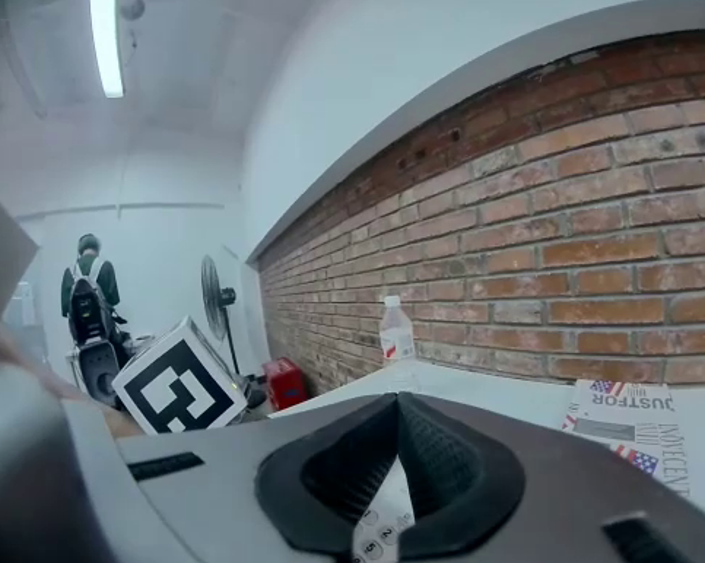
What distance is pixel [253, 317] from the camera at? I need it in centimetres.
258.7
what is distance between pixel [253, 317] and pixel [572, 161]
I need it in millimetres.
2897
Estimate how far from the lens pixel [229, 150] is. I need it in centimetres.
255.9
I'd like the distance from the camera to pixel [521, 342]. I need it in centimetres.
38.3
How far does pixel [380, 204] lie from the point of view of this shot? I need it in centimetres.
74.5
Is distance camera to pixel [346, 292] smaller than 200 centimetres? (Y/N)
Y
